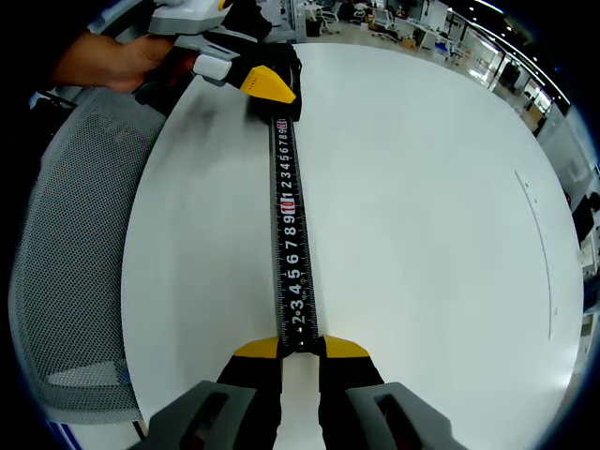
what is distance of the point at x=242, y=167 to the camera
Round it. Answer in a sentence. That's 17 cm.
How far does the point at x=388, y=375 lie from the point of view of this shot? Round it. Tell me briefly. Somewhere near 11 cm.
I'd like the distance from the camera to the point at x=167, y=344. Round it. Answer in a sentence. It's roughly 12 cm from the lens.
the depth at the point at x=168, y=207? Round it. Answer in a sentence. It's 16 cm away.
